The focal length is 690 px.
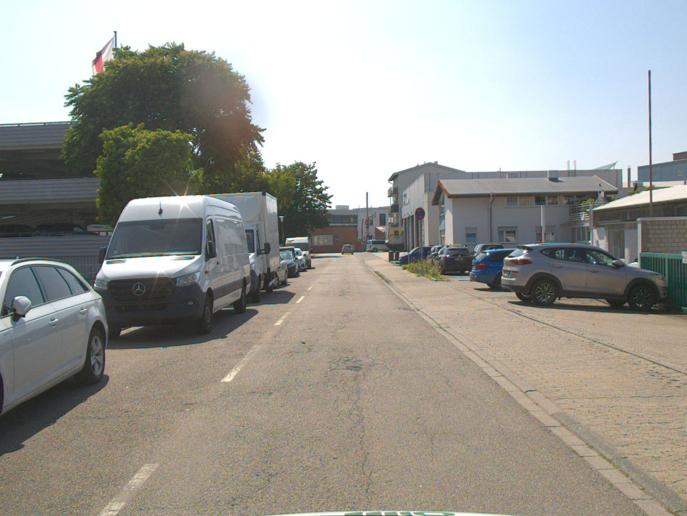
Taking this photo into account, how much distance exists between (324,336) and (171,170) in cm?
1226

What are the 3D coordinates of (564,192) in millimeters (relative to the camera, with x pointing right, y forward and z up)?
(18347, 57069, 5135)

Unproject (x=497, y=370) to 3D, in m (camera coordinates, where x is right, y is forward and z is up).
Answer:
(2.04, 9.13, -1.42)

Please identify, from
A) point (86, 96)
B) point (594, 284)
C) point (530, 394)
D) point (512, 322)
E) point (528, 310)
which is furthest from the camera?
point (86, 96)

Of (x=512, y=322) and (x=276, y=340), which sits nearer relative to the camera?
(x=276, y=340)

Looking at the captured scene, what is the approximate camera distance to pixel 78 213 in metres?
48.3

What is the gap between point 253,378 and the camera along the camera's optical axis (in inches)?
350

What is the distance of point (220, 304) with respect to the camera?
13916 millimetres

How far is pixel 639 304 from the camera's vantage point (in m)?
18.5

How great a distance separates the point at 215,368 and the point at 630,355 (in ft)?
19.1

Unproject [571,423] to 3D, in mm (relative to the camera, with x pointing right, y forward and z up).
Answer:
(2120, 6391, -1465)

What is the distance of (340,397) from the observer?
25.5 feet

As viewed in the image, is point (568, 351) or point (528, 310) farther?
point (528, 310)

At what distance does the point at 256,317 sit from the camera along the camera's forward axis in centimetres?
1698

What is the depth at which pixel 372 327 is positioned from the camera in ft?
47.4

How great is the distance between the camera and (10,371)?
19.0ft

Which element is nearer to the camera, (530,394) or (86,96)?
(530,394)

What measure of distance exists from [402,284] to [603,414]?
22473mm

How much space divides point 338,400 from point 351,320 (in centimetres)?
817

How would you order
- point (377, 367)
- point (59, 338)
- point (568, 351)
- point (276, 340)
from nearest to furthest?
point (59, 338) → point (377, 367) → point (568, 351) → point (276, 340)

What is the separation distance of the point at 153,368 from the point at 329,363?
255cm

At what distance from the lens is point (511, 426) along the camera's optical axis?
6431mm

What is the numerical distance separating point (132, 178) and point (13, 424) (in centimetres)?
1820
